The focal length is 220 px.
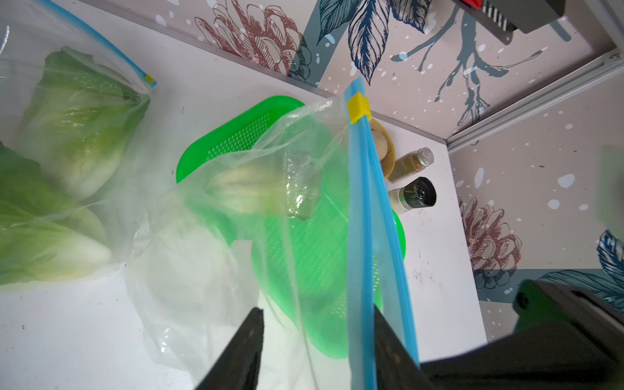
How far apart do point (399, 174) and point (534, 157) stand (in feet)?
1.38

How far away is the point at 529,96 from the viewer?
0.64 m

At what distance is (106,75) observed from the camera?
269 millimetres

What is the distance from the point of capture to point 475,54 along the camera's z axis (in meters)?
0.56

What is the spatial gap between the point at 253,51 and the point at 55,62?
1.202 feet

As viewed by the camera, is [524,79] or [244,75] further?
[524,79]

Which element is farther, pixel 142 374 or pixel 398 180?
pixel 398 180

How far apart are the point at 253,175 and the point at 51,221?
0.22 metres

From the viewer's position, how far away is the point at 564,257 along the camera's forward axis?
547 mm

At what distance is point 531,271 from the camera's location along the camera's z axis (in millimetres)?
596

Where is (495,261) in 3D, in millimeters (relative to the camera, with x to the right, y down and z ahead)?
(570, 205, 676)

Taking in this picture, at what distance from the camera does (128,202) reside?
33.3 cm

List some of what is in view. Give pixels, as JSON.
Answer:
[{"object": "zipper bag", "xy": [304, 151]}]

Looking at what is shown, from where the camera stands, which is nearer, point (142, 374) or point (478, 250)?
point (142, 374)

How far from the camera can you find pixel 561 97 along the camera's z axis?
58.5cm

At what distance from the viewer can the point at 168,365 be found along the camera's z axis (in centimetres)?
30.1

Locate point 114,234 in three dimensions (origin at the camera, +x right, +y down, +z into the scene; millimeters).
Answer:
(-284, 60, 316)

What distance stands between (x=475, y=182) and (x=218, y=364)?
92.1 centimetres
